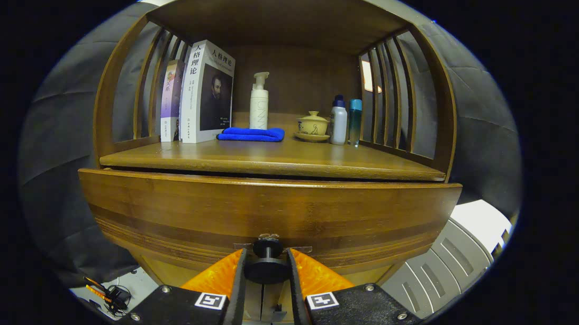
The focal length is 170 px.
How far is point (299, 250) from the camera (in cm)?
14.5
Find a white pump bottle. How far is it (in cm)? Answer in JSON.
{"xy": [258, 94], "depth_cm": 36.4}
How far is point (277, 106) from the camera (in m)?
0.468
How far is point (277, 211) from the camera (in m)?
0.131
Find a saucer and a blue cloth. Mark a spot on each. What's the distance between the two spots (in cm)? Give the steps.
Saucer: at (312, 138), depth ≈ 37.1 cm
Blue cloth: at (232, 133), depth ≈ 35.4 cm
Offset in the image plane ≈ 17.6 cm
Depth offset = 37.1 - 35.4 = 1.7 cm
Total distance = √(offset in the image plane² + depth offset²) = √(17.6² + 1.7²) = 17.7 cm
